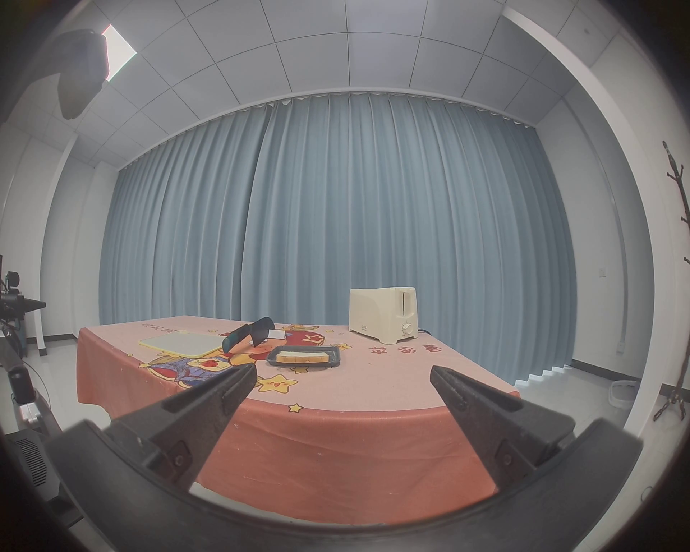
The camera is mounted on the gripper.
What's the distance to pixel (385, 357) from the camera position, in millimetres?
About 411 mm
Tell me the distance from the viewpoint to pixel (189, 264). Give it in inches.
About 53.9 in
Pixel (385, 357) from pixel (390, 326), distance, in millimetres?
About 118 mm
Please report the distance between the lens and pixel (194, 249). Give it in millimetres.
About 1379 mm
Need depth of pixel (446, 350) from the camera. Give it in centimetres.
About 42.5 cm
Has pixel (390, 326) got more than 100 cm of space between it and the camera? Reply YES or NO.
NO
